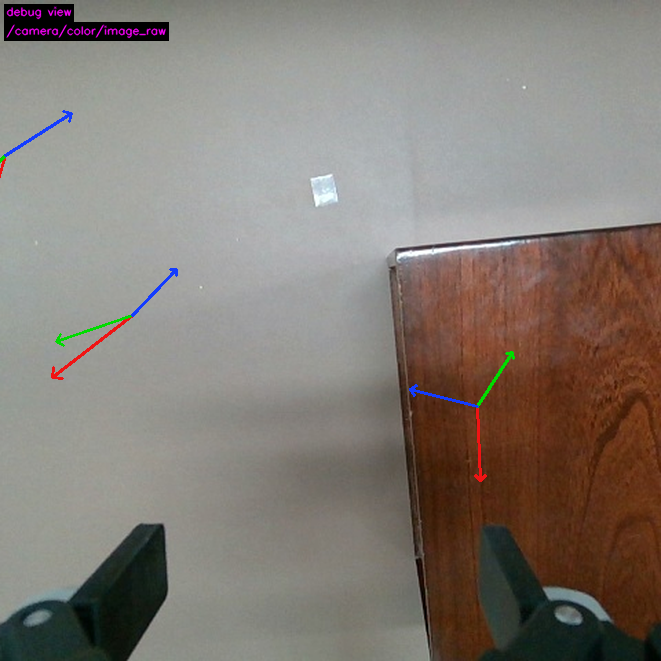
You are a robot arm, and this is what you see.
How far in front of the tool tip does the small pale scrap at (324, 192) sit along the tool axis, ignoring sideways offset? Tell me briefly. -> 41.0 centimeters ahead.
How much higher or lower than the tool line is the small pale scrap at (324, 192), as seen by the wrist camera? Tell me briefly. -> Moving 17.8 centimeters up aligns it.
